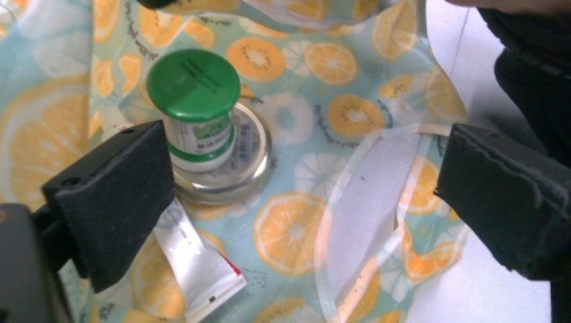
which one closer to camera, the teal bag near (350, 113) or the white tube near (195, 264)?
the white tube
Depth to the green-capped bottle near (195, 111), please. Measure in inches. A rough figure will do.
about 5 inches
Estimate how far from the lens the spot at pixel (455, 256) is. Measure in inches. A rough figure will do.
about 8 inches
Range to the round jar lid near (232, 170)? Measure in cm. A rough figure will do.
about 17 centimetres
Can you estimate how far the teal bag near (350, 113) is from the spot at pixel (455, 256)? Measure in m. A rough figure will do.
about 0.13 metres
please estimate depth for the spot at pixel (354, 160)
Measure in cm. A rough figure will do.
about 22 centimetres
